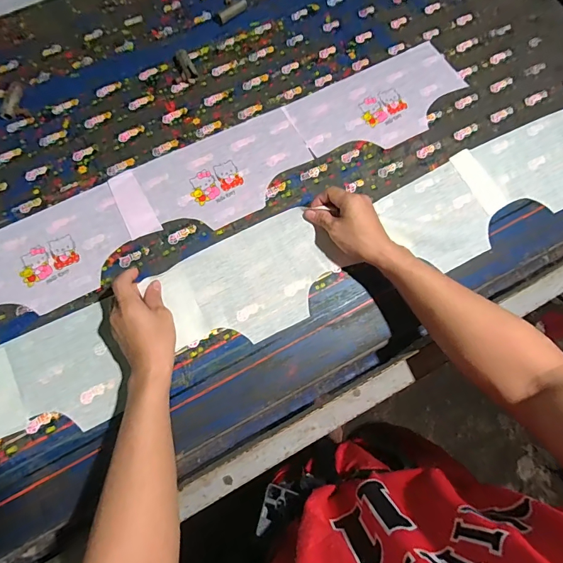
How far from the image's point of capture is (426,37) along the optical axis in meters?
0.671

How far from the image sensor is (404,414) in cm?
136.7

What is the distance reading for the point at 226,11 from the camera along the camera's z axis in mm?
664

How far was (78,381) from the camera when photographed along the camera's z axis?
1.615 feet

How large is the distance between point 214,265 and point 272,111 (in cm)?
28.9

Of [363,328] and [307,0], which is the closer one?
[363,328]

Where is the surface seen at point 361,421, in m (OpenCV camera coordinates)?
(0.280, 0.489, 1.317)

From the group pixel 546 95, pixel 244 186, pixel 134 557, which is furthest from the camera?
pixel 546 95

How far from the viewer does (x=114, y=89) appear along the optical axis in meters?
0.635

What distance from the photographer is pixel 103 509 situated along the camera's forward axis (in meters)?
0.360

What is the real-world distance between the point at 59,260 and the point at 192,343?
236 millimetres

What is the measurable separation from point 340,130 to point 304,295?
28.7 centimetres

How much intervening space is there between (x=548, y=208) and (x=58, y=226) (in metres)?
0.757

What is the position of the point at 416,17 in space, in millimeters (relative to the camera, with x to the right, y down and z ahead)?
(251, -490, 684)

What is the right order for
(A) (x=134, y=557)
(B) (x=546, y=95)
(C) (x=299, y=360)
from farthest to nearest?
1. (B) (x=546, y=95)
2. (C) (x=299, y=360)
3. (A) (x=134, y=557)

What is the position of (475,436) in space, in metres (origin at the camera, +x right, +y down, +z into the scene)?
(0.653, 0.521, 1.262)

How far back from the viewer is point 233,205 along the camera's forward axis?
0.563 m

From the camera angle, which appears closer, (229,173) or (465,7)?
(229,173)

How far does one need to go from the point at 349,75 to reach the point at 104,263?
1.705 ft

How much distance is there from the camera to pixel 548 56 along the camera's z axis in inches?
26.01

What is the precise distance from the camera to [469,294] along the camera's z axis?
0.439 meters

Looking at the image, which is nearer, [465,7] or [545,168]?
[545,168]

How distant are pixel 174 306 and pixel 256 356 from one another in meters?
0.132
